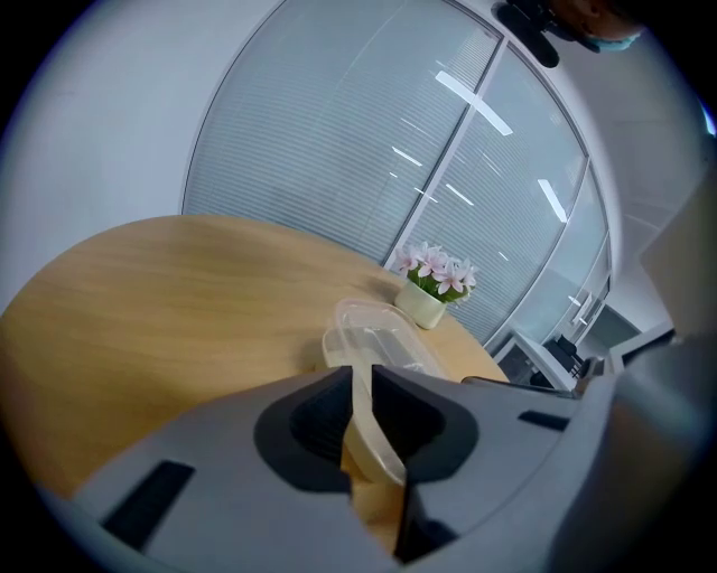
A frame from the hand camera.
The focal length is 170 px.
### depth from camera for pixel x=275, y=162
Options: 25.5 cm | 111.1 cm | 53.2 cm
53.2 cm

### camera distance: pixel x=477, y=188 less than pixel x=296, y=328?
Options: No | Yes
No

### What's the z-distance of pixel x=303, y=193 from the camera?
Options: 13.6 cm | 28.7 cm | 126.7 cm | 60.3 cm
60.3 cm

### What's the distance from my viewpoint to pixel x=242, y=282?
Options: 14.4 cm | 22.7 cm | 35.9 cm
22.7 cm

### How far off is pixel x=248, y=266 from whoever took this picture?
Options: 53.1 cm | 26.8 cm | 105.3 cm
26.8 cm

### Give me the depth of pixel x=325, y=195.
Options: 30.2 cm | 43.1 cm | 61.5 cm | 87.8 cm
61.5 cm

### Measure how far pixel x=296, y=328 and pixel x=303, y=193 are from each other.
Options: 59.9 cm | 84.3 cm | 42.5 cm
59.9 cm

